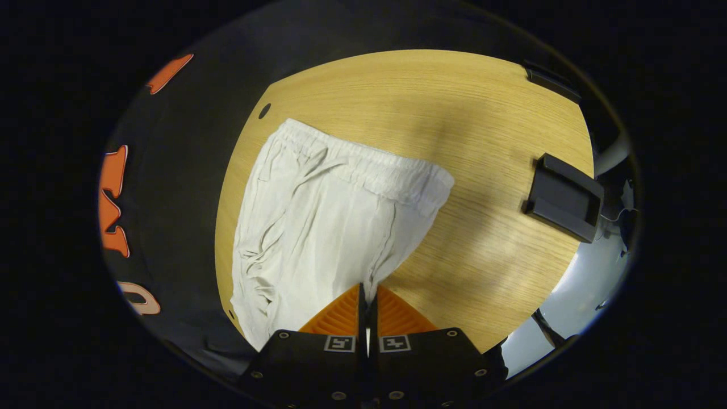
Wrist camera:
line length the spot at pixel (439, 128) to the wooden table @ (455, 113)	2.8 cm.
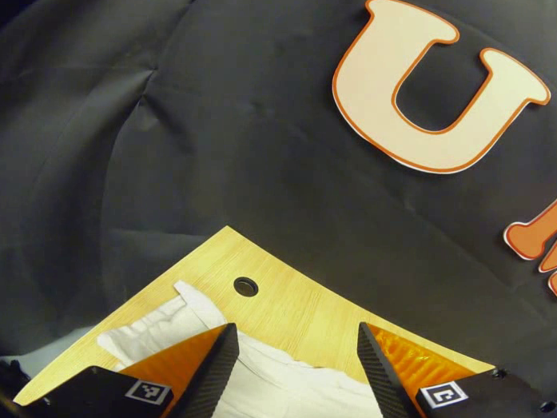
line length the ruffled waist @ (149, 327) to the table @ (300, 306)	35.7 cm.
